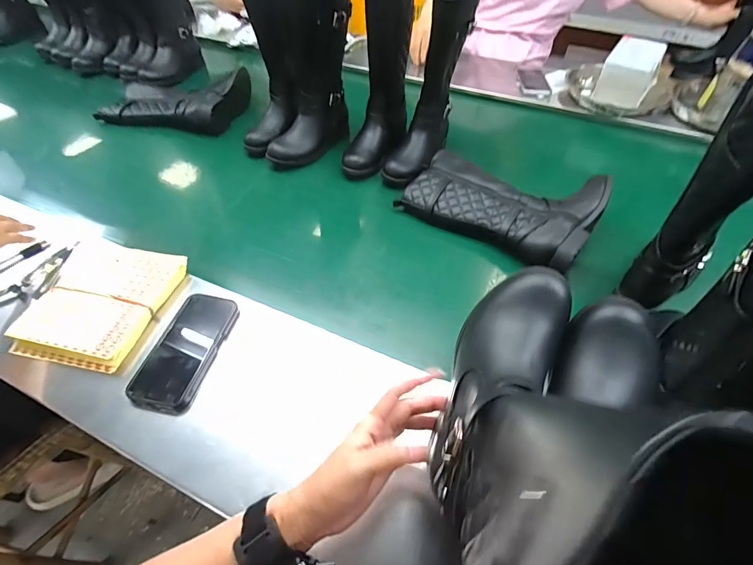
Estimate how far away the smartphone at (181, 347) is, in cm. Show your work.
Opposite edges: (213, 296), (150, 410)
True size parallel to the image plane ≈ 17.6 cm
Size in the image = √((213 − 150)² + (410 − 296)²) = 130 px
Focal length ≈ 380 px
Distance from the camera = focal length × true size ÷ size in the image = 380 × 17.6 ÷ 130 = 51.4 cm
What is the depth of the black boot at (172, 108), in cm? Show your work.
Opposite edges: (93, 117), (250, 75)
True size parallel to the image plane ≈ 43.3 cm
Size in the image = √((250 − 93)² + (117 − 75)²) = 163 px
Distance from the camera = focal length × true size ÷ size in the image = 380 × 43.3 ÷ 163 = 100.9 cm
